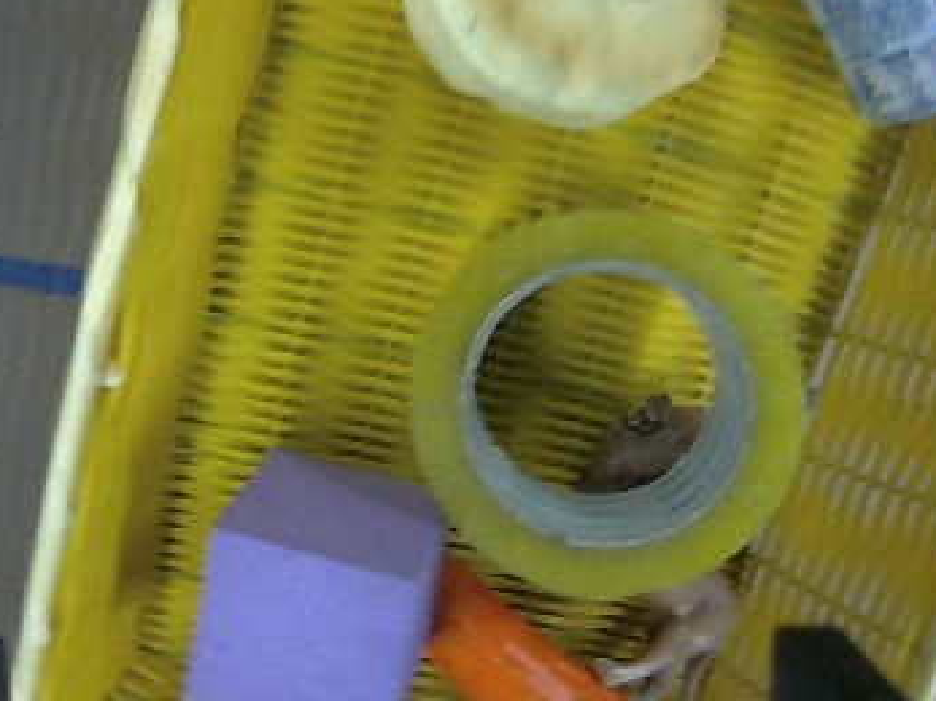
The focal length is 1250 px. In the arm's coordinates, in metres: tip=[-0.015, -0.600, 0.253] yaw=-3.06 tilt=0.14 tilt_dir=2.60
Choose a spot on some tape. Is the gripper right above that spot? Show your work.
Tape: at (670, 529)
Where the gripper would land: (242, 252)
Offset right in the image ≈ 0.114 m
Offset up in the image ≈ -0.073 m
Image right, in the arm's axes = (cos(yaw), sin(yaw)) = (cos(-3.06), sin(-3.06)) = (-0.997, -0.082)
Image up, in the arm's axes = (-sin(yaw), cos(yaw)) = (0.082, -0.997)
Move = offset right × image right + offset up × image up = 0.114 × (-0.997, -0.082) + (-0.073) × (0.082, -0.997) = (-0.120, 0.063) m
Goal = tip + move = (-0.015, -0.600) + (-0.120, 0.063) = (-0.135, -0.537) m
Length of the move = √((-0.120)² + 0.063²) = 0.136 m
Lined up (within 0.02 m)? 0.136 ≥ 0.02, so no
